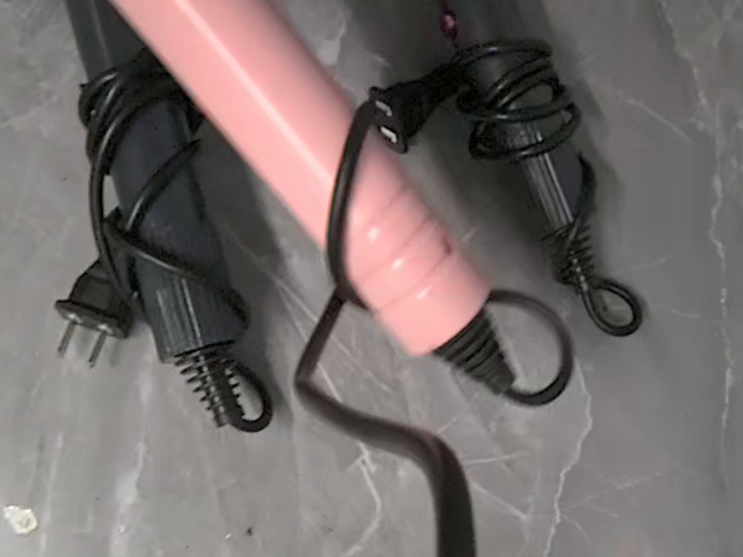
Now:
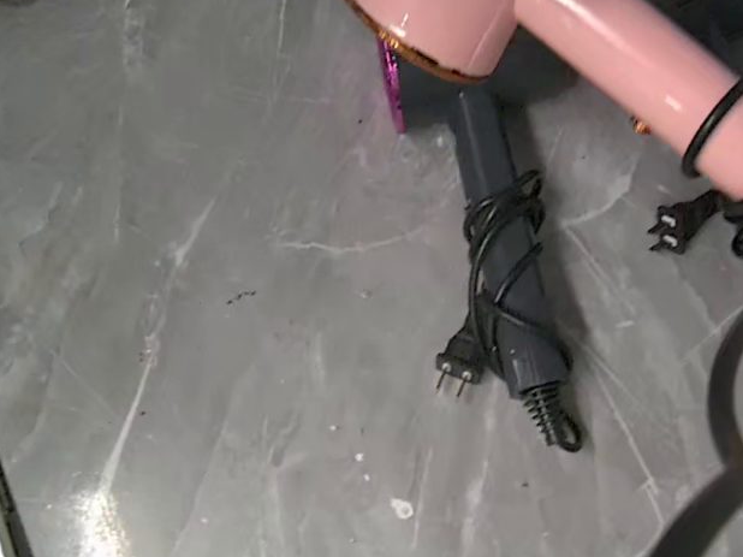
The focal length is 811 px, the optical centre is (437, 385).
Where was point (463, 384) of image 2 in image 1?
[103, 339]
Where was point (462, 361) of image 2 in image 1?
[95, 310]
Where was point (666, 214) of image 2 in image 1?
[381, 99]
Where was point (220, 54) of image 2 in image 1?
out of view
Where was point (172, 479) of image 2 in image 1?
out of view
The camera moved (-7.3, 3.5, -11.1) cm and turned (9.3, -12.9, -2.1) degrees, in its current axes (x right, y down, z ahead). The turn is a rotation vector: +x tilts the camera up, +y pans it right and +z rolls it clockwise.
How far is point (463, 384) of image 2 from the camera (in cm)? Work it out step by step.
Same point in image 1: (103, 339)
Lens distortion: small
With the camera's turn undone = (103, 339) rotated by (-9.3, 12.9, 2.1) degrees = (301, 462)
Parallax in x = 301 - 463 = -162 px
Pixels from centre = 301 - 437 = -136 px
Depth = (focal length * move right - pixels from centre * move ahead) / parallax = (811 * (-7.3) - (-136) * (-11.1)) / (-162) = (-5920.3 - 1509.6) / (-162) = -7429.9 / (-162) = 45.9 cm
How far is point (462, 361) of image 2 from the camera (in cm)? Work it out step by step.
Same point in image 1: (95, 310)
Lens distortion: small
With the camera's turn undone = (95, 310) rotated by (-9.3, 12.9, 2.1) degrees = (296, 435)
Parallax in x = 296 - 462 = -166 px
Pixels from centre = 296 - 437 = -141 px
Depth = (focal length * move right - pixels from centre * move ahead) / parallax = (811 * (-7.3) - (-141) * (-11.1)) / (-166) = (-5920.3 - 1565.1) / (-166) = -7485.4 / (-166) = 45.1 cm
